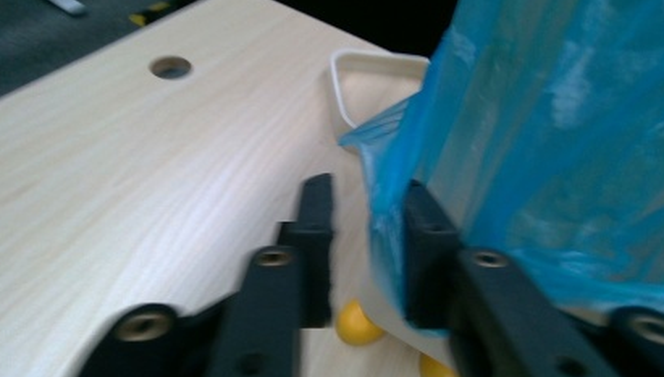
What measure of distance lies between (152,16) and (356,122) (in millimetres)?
1548

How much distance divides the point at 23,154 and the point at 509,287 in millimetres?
419

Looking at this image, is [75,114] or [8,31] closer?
[75,114]

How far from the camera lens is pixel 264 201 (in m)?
0.345

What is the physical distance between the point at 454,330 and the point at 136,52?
0.505m

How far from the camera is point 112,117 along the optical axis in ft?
1.225

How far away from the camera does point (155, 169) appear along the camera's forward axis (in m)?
0.344

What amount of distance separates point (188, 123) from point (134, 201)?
11.1cm

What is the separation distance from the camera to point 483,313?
6.1 centimetres

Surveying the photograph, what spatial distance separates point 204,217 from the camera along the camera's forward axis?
322 millimetres

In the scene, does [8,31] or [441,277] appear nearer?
[441,277]

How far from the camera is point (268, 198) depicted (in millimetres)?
348

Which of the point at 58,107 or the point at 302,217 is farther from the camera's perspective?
the point at 58,107

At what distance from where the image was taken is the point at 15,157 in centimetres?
32.3

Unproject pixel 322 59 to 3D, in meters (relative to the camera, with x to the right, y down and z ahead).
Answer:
(-0.014, -0.189, 0.513)

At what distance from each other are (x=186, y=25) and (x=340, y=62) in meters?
0.231

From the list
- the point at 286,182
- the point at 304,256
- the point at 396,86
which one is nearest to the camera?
the point at 304,256

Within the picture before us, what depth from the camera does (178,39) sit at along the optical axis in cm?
47.9

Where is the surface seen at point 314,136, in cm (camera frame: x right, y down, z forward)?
(-2.1, -6.1, 41.3)

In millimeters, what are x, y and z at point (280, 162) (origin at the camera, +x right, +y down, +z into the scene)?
(-56, -28, 379)

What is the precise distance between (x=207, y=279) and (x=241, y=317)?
25.3 cm

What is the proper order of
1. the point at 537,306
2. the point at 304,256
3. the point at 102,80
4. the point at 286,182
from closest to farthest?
the point at 537,306, the point at 304,256, the point at 286,182, the point at 102,80

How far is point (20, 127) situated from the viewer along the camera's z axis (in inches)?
13.55
